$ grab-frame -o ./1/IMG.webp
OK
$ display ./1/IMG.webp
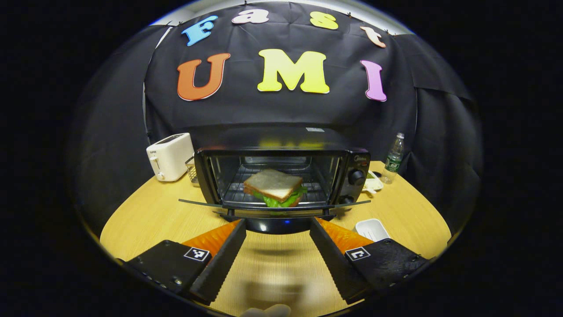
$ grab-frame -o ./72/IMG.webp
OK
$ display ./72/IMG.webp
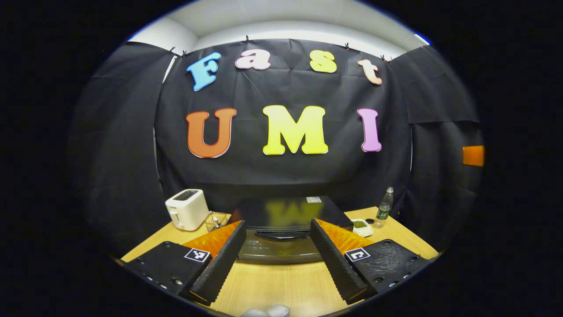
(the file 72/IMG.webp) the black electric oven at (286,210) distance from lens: 14.9 inches
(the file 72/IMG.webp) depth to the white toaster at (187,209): 17.1 inches
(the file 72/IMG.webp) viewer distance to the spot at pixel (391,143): 27.1 inches
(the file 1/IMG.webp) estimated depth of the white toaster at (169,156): 14.8 inches
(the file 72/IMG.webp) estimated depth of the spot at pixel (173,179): 26.7 inches
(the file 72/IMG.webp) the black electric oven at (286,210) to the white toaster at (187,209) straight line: 15.3 inches
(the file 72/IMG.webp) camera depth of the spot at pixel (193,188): 26.6 inches
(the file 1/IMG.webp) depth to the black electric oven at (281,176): 12.5 inches
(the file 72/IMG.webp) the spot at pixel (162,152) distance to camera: 25.5 inches
